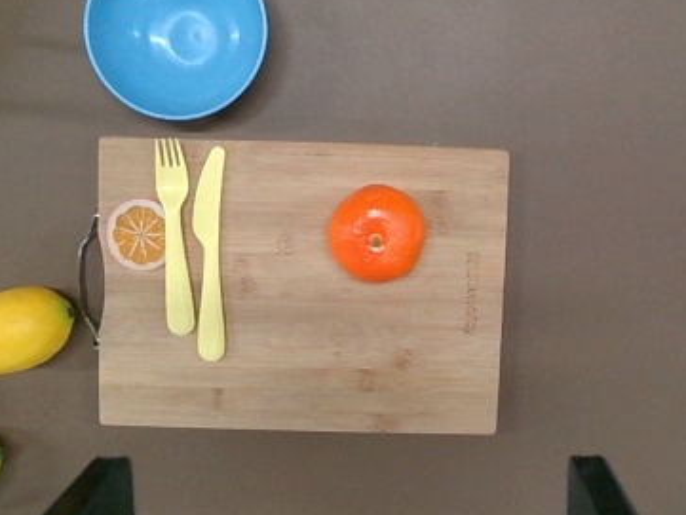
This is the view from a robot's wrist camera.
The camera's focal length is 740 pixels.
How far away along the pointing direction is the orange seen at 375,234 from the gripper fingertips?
~384 mm
